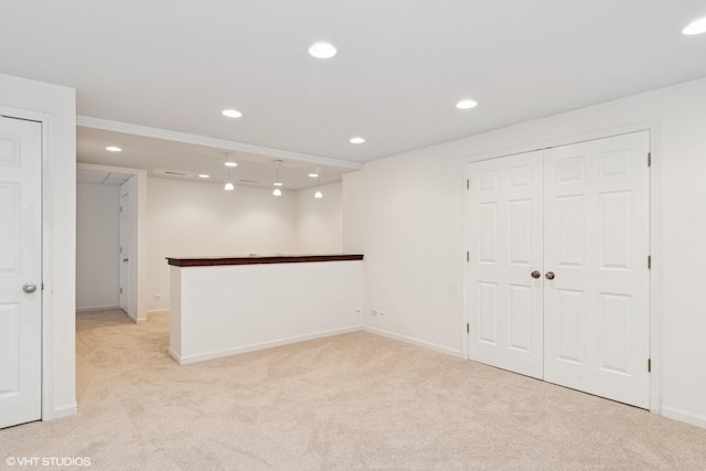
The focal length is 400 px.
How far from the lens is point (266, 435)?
8.66 feet

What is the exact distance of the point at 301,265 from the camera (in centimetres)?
519

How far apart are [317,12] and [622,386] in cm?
353

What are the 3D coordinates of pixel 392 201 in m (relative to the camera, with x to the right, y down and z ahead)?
(0.53, -0.46, 5.32)

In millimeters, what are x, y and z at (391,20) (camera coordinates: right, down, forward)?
(198, -1117, 2059)

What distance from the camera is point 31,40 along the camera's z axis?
89.6 inches

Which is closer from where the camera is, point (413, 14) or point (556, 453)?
point (413, 14)

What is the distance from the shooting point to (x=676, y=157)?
2.94m

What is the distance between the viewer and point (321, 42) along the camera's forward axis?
2283mm

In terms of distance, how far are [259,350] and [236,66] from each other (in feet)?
10.7

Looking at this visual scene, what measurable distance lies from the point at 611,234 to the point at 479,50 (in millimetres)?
1970

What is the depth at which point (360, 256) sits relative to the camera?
5.75 m

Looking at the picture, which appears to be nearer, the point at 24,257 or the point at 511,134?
the point at 24,257

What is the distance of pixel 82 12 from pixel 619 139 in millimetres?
3752

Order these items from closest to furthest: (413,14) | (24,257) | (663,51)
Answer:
(413,14), (663,51), (24,257)

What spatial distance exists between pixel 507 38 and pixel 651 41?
2.76 ft

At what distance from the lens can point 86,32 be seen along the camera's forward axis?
2201 mm

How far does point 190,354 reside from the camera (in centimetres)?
423

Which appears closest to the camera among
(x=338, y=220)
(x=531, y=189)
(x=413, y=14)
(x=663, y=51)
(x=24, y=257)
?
(x=413, y=14)

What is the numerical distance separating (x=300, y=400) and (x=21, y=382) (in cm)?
199

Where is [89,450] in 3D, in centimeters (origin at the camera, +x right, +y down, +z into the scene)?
(-162, 133, 244)

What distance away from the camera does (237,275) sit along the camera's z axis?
15.1ft

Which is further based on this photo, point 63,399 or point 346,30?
point 63,399
